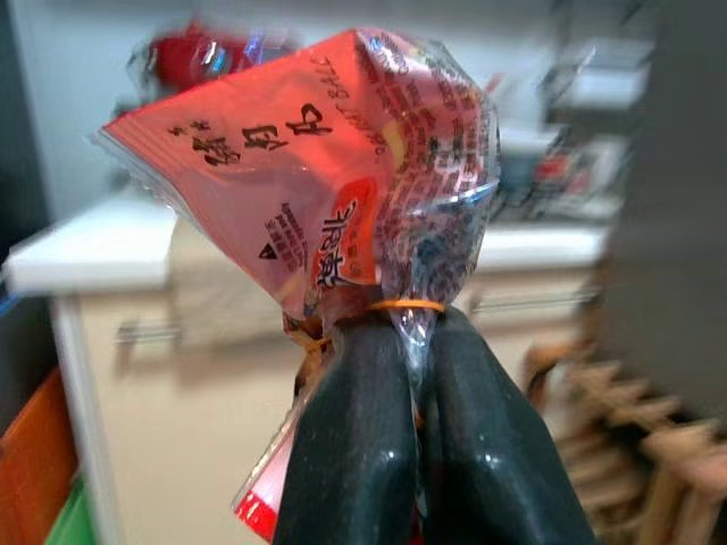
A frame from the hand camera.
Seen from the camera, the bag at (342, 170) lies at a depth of 99 mm.
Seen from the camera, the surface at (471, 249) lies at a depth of 90 mm.
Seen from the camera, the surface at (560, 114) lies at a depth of 1009 mm.
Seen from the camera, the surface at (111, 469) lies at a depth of 531 mm.
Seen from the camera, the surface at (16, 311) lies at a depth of 487 mm.
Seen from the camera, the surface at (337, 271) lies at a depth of 96 mm.
